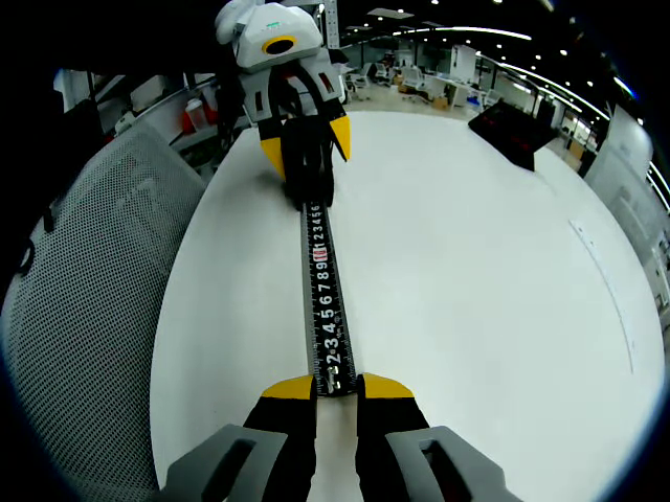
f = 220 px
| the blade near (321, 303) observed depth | 14.7 cm |
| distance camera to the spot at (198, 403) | 11.0 cm |
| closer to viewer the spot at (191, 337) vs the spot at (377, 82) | the spot at (191, 337) |
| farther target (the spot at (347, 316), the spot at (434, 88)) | the spot at (434, 88) |
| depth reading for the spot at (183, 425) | 9.8 cm |
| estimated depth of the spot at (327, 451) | 9.7 cm |
